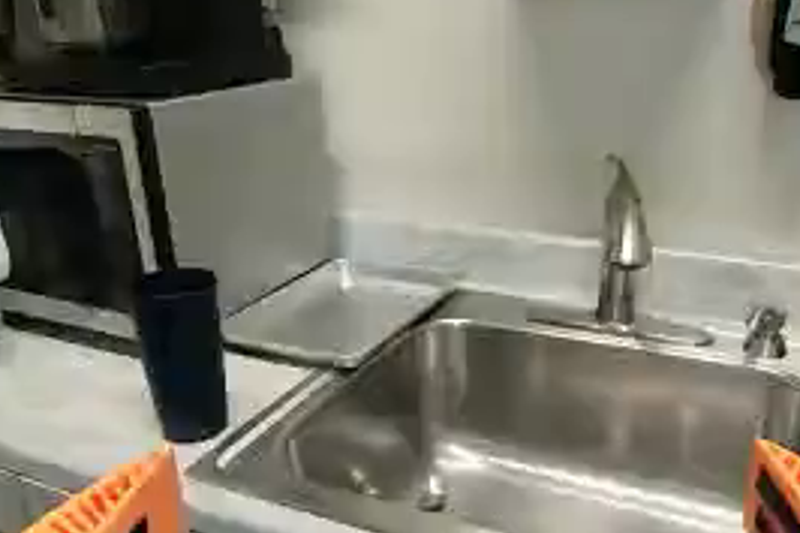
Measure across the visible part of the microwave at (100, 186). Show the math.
Physical span ≈ 28.6 cm
Opposite edges: (97, 105), (106, 336)
Span in the image = √((106 - 97)² + (336 - 105)²) = 231 px
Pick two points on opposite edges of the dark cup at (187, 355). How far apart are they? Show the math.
Physical span ≈ 7.5 cm
Opposite edges: (143, 359), (221, 352)
Span in the image = √((221 - 143)² + (359 - 352)²) = 78 px
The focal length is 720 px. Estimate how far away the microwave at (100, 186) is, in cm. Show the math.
Depth = focal length · physical span / span in the image = 720 · 28.6 / 231 = 89.1 cm
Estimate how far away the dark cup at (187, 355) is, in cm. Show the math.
Depth = focal length · physical span / span in the image = 720 · 7.5 / 78 = 69.2 cm
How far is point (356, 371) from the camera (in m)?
0.86
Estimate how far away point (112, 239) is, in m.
0.86
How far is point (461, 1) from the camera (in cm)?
98.4
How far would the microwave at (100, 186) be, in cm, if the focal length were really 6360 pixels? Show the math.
Depth = focal length · physical span / span in the image = 6360 · 28.6 / 231 = 787.4 cm
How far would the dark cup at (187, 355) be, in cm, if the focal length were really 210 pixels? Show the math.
Depth = focal length · physical span / span in the image = 210 · 7.5 / 78 = 20.2 cm
